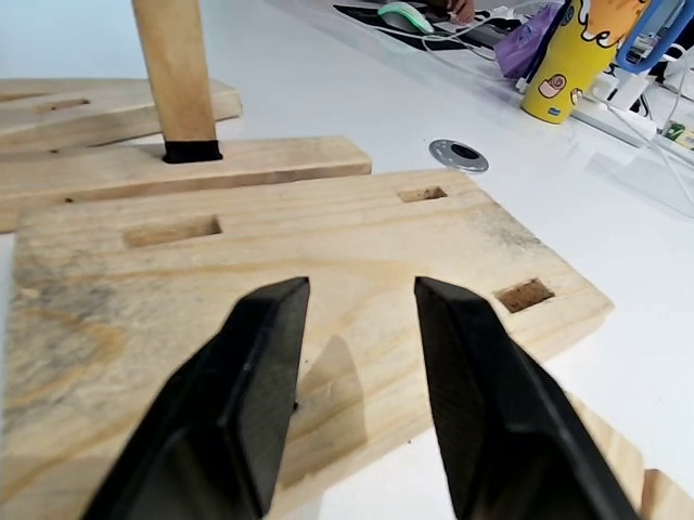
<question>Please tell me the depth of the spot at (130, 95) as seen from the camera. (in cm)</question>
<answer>21 cm</answer>
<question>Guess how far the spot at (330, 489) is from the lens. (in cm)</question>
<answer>11 cm</answer>
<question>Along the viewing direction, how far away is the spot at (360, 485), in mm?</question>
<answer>115 mm</answer>
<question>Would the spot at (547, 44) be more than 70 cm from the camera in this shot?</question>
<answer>nope</answer>
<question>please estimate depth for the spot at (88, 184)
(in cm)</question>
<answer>15 cm</answer>
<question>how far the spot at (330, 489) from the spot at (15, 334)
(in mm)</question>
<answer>109 mm</answer>
